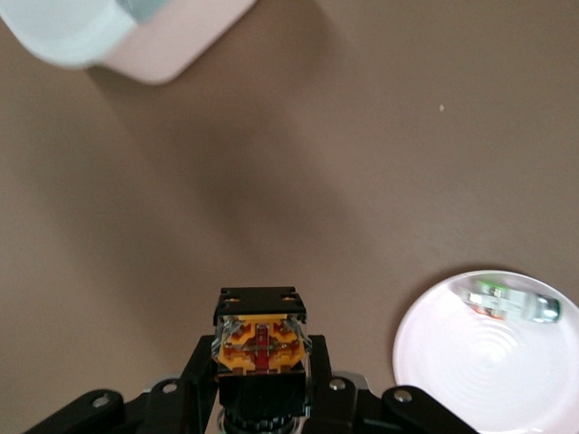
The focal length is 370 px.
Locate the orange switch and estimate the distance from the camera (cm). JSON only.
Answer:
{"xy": [261, 344], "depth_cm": 13.9}

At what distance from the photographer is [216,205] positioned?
42.4cm

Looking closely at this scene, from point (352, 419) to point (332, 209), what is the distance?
31.1 centimetres

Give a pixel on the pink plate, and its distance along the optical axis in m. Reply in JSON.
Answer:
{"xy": [494, 381], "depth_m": 0.366}

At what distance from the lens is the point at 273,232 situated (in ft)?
1.351

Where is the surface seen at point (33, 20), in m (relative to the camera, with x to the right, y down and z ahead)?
(-0.202, -0.156, 0.289)

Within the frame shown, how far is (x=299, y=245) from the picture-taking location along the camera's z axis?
406 millimetres

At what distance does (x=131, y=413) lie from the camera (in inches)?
4.31

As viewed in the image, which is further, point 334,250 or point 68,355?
point 68,355

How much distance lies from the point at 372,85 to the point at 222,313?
1.062 ft

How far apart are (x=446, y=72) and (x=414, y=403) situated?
35.9 centimetres

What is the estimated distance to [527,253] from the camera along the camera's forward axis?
1.191 feet

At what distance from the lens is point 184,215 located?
1.417 feet

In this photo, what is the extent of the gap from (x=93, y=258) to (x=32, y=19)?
26.9cm

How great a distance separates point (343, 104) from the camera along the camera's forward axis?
0.395 metres

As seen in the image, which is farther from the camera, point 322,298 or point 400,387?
point 322,298

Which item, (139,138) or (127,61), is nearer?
(127,61)

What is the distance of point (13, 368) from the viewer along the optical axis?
1.584 ft

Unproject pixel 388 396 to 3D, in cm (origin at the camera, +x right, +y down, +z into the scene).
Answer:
(2.9, 5.3, 10.8)
